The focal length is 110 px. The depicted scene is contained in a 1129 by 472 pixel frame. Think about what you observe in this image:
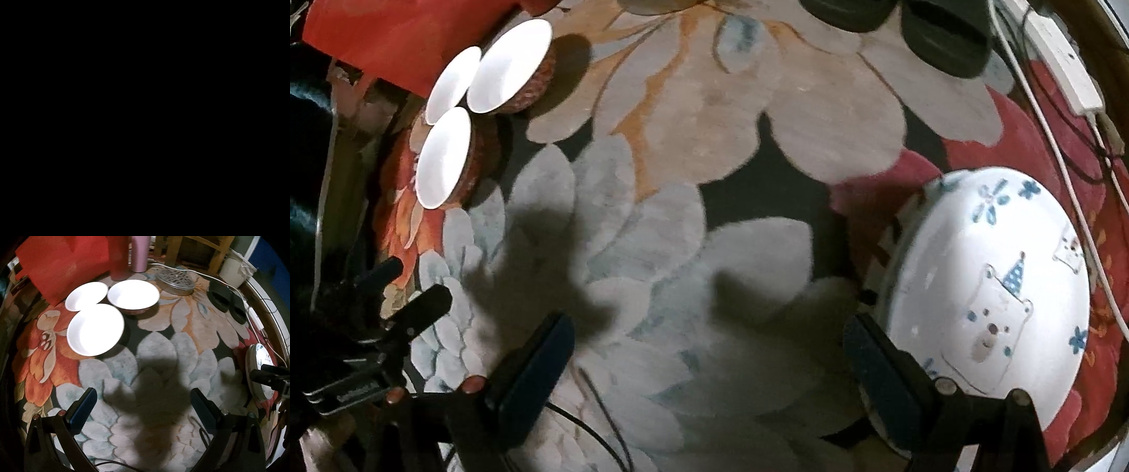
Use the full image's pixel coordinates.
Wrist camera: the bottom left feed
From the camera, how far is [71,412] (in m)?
0.064

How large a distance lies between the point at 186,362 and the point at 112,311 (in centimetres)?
17.9

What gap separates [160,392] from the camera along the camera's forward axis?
19.8 centimetres

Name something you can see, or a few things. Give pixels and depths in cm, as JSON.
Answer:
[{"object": "rug", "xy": [163, 337], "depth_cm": 23.9}]

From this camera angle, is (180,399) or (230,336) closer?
(180,399)

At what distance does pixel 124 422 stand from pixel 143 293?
0.283 meters

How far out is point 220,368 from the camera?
227mm

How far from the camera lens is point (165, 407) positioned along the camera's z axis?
0.190 m

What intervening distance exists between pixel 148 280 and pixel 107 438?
0.446 metres

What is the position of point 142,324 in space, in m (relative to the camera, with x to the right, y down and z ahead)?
(-0.004, -0.075, 0.246)

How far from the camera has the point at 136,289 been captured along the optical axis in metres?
0.243

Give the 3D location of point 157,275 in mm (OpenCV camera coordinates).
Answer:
(39, -256, 282)

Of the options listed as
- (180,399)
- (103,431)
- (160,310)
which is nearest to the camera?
(103,431)

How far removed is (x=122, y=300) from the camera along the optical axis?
0.244 meters

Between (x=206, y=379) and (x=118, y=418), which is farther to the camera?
(x=206, y=379)

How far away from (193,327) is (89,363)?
255mm

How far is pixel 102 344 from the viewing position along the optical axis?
8.07 inches

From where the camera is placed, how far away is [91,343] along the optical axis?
0.202 m
